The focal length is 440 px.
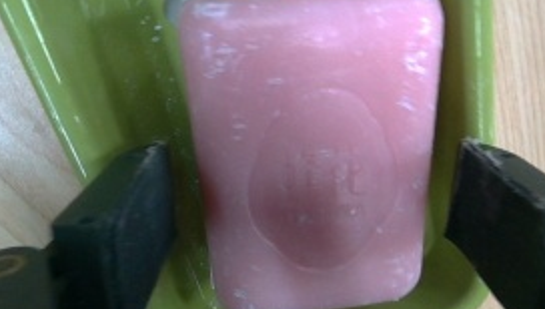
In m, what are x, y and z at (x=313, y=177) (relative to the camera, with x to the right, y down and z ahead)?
(0.007, 0.004, 0.076)

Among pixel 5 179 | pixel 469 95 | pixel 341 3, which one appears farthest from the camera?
pixel 5 179

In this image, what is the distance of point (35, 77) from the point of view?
8.1cm

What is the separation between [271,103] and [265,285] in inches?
1.41

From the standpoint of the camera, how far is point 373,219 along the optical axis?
0.080 meters

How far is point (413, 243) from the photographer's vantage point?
8.2cm

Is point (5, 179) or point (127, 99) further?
point (5, 179)

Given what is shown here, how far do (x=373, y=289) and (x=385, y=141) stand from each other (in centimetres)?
3.0

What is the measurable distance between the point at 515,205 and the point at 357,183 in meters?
0.027

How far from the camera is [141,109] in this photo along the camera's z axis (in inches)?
4.09

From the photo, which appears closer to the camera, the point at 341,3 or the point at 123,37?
the point at 341,3

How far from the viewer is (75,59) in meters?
0.088

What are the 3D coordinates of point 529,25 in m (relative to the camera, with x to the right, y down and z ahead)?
(0.078, -0.039, 0.128)

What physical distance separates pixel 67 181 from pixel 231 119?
7.9 centimetres

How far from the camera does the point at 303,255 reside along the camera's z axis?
8.2 centimetres

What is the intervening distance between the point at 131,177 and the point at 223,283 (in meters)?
0.028

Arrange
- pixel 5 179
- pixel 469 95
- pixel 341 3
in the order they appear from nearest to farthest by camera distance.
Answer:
pixel 341 3 < pixel 469 95 < pixel 5 179

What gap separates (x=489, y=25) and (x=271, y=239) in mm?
61

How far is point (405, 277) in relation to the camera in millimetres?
84

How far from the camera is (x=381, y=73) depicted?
0.071 meters

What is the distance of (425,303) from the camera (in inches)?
4.26

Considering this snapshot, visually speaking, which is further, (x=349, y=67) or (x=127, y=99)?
(x=127, y=99)

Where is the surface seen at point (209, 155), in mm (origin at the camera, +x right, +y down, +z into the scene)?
(-11, 0, 76)
